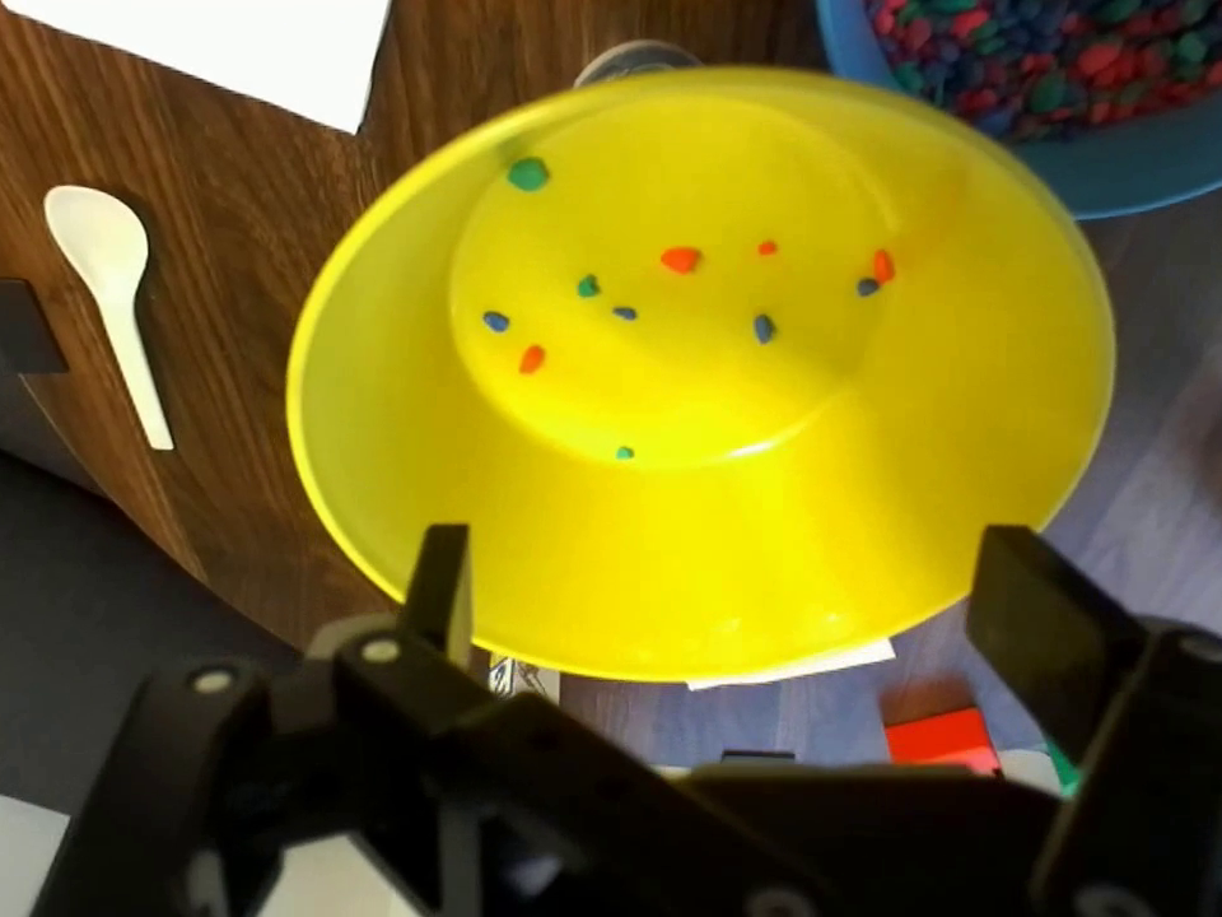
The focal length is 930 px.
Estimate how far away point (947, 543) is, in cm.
24.3
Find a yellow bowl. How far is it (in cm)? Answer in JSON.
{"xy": [727, 479], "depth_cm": 29.0}
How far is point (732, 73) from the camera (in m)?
0.150
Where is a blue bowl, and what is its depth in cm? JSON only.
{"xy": [1175, 154], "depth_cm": 28.2}
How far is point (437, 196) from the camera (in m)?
0.185
